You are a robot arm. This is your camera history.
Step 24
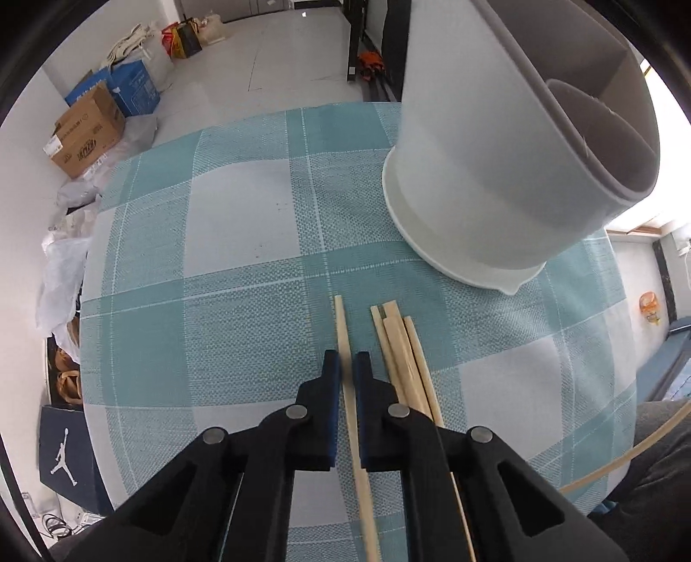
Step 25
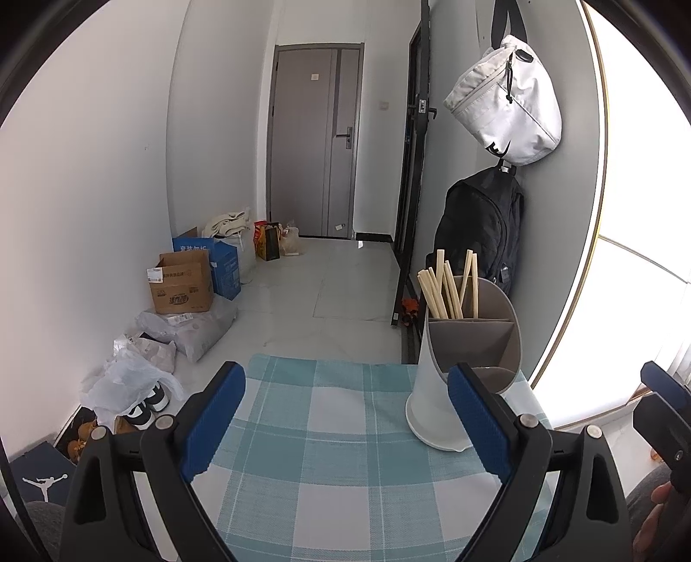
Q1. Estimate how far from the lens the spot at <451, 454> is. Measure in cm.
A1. The range from the camera to the spot at <451, 454> is 25.6cm.

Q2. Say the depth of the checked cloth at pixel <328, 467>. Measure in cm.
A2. Looking through the camera, the checked cloth at pixel <328, 467> is about 24.4cm away.

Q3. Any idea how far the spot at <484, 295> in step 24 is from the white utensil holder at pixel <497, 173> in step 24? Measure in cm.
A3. As the crow flies, the spot at <484, 295> in step 24 to the white utensil holder at pixel <497, 173> in step 24 is 8.9cm.

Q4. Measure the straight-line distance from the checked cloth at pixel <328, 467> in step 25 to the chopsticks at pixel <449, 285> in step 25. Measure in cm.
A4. The distance separating the checked cloth at pixel <328, 467> in step 25 and the chopsticks at pixel <449, 285> in step 25 is roughly 23.8cm.

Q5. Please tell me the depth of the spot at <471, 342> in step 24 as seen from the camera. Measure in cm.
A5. The spot at <471, 342> in step 24 has a depth from the camera of 13.0cm.

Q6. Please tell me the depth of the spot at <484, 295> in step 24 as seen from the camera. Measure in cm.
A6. The distance between the camera and the spot at <484, 295> in step 24 comes out to 13.6cm.

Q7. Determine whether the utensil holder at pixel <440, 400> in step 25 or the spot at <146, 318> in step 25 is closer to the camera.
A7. From the camera's viewpoint, the closer of the utensil holder at pixel <440, 400> in step 25 and the spot at <146, 318> in step 25 is the utensil holder at pixel <440, 400> in step 25.

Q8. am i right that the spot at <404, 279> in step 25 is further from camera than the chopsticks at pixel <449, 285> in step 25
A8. yes

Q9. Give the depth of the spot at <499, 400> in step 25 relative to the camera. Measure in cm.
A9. The camera sees the spot at <499, 400> in step 25 at a depth of 7.7cm.

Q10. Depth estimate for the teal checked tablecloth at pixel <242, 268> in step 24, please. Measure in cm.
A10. The distance between the lens and the teal checked tablecloth at pixel <242, 268> in step 24 is 13.6cm.

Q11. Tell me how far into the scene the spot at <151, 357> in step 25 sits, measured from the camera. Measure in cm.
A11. The depth of the spot at <151, 357> in step 25 is 79.6cm.

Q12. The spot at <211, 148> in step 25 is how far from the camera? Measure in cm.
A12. The camera sees the spot at <211, 148> in step 25 at a depth of 136.0cm.

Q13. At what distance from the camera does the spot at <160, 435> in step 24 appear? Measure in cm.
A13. The camera sees the spot at <160, 435> in step 24 at a depth of 10.9cm.

